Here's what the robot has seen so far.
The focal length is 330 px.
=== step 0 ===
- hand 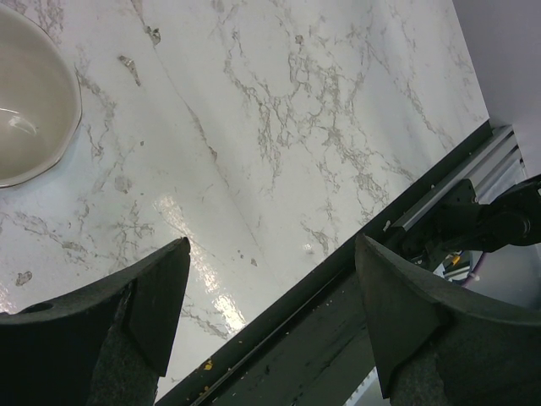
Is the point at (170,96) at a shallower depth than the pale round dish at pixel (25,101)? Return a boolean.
false

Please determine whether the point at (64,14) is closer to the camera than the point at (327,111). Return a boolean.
true

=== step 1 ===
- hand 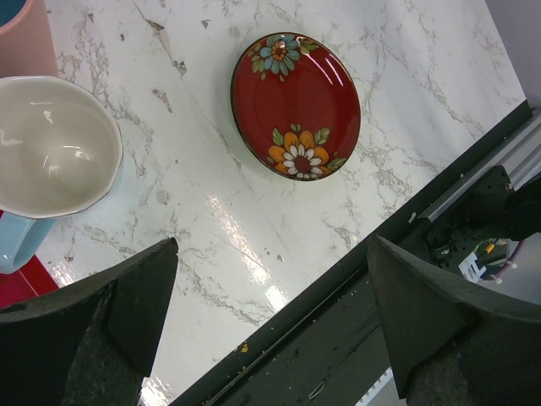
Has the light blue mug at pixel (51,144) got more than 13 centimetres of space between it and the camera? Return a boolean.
true

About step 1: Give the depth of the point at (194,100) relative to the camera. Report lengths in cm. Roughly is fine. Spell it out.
thirty-three centimetres

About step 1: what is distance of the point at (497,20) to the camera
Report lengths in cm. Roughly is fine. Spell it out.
fifty-four centimetres

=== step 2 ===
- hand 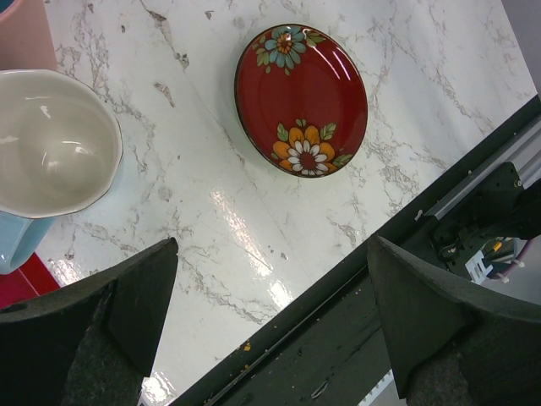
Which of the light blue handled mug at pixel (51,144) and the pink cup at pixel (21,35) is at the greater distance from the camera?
the light blue handled mug

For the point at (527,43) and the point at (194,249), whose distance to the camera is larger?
the point at (527,43)

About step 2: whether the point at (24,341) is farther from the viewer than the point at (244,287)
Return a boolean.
false

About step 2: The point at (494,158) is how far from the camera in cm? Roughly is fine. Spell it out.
fifty centimetres

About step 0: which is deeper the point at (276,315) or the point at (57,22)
the point at (276,315)

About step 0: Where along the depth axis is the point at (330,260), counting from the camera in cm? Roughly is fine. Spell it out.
thirty-eight centimetres

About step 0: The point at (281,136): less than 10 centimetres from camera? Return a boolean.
false

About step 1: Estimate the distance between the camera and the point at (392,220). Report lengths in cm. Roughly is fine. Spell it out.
forty-four centimetres

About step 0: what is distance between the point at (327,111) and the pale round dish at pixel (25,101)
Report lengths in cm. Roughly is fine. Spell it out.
twenty-eight centimetres

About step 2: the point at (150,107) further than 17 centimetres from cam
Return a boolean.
true

